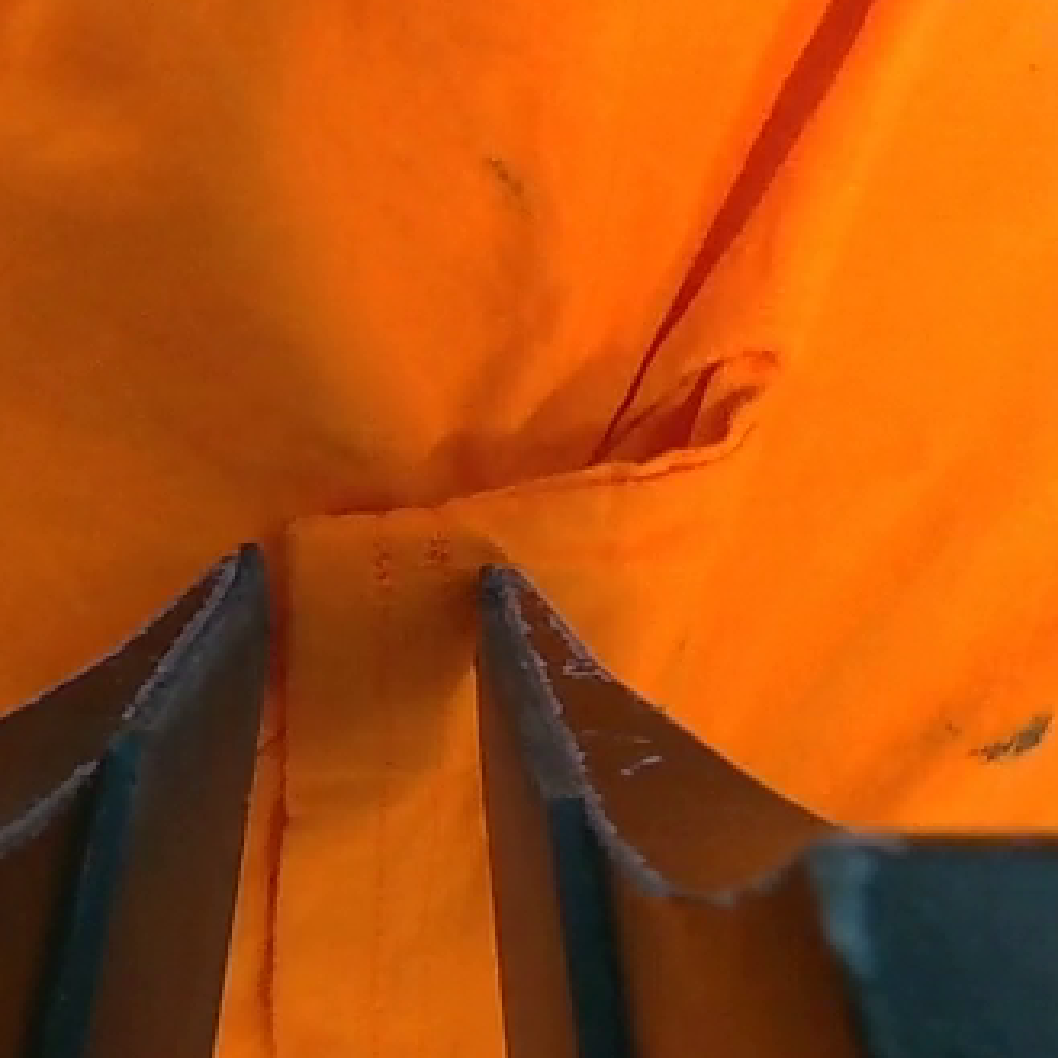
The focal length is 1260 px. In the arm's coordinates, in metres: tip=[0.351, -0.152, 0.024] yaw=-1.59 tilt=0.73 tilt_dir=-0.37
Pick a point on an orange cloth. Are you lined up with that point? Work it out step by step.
Orange cloth: at (792, 159)
Going straight down, the gripper lands at: (358, 577)
Offset right in the picture ≈ 0.058 m
Offset up in the picture ≈ 0.051 m
Picture right, in the arm's axes = (cos(yaw), sin(yaw)) = (cos(-1.59), sin(-1.59)) = (-0.019, -1.000)
Picture up, in the arm's axes = (-sin(yaw), cos(yaw)) = (1.000, -0.019)
Move = offset right * picture right + offset up * picture up = 0.058 * (-0.019, -1.000) + 0.051 * (1.000, -0.019) = (0.050, -0.059) m
Target = tip + move = (0.351, -0.152) + (0.050, -0.059) = (0.401, -0.211) m
Distance to move = sqrt(0.050^2 + (-0.059)^2) = 0.077 m
Lined up (within 0.02 m)? 0.077 >= 0.02, so no
